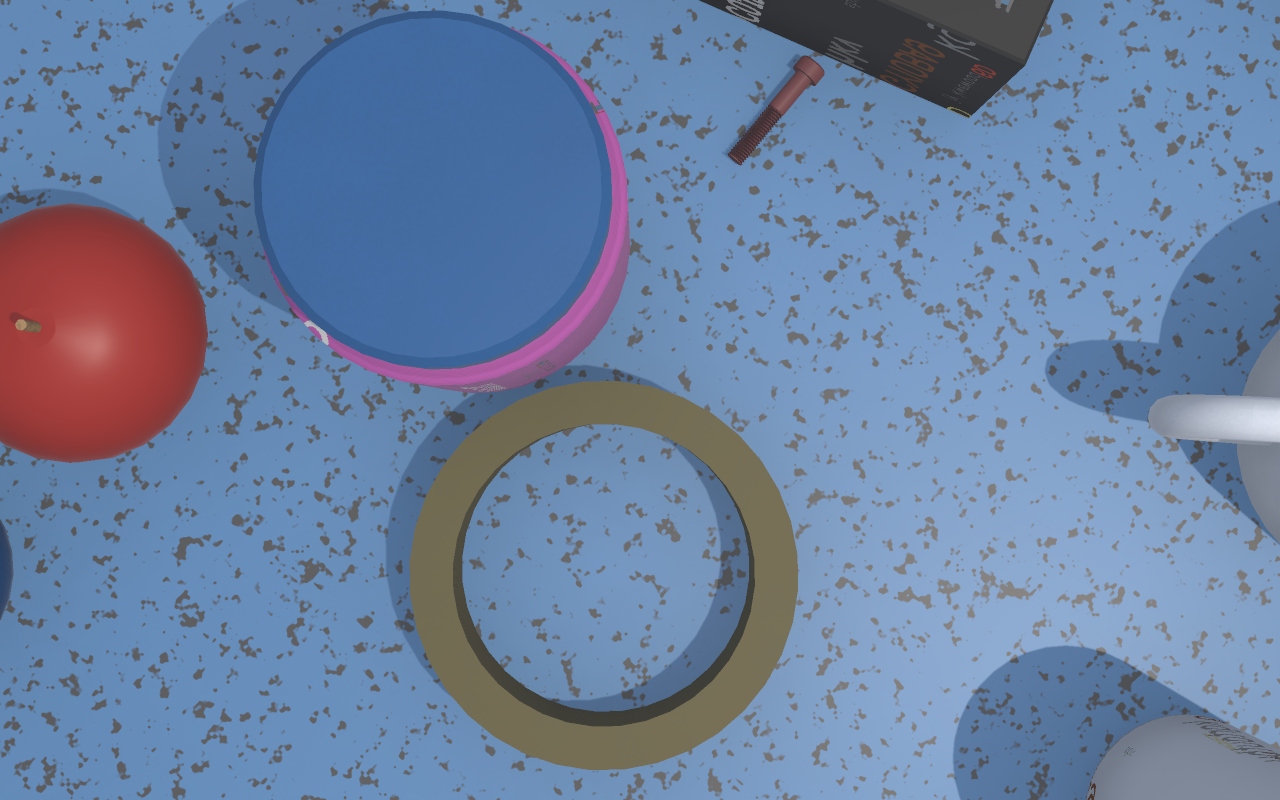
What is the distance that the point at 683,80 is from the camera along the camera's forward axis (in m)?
0.480

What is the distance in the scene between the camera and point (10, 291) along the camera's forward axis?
0.422 meters

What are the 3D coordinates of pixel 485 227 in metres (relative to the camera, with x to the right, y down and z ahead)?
(-0.031, -0.035, 0.367)

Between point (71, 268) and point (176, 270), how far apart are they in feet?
0.089

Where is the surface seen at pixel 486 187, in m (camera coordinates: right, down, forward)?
(-0.031, -0.043, 0.367)

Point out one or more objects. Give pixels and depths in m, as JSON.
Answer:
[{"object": "jar", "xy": [444, 202], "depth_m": 0.367}]

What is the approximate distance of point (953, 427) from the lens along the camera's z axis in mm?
479

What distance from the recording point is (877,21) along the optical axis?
0.426m

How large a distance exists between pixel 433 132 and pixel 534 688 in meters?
0.172

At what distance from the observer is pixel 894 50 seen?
44.5cm

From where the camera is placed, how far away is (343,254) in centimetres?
36.7

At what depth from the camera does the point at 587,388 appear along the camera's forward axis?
455 millimetres

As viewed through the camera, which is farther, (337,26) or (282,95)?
(337,26)

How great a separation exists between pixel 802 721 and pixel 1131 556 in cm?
9.7

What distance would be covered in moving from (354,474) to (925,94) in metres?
0.180

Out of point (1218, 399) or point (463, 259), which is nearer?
point (463, 259)

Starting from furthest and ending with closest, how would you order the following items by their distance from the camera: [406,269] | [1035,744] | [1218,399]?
[1035,744] → [1218,399] → [406,269]

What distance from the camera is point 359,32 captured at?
1.207 ft
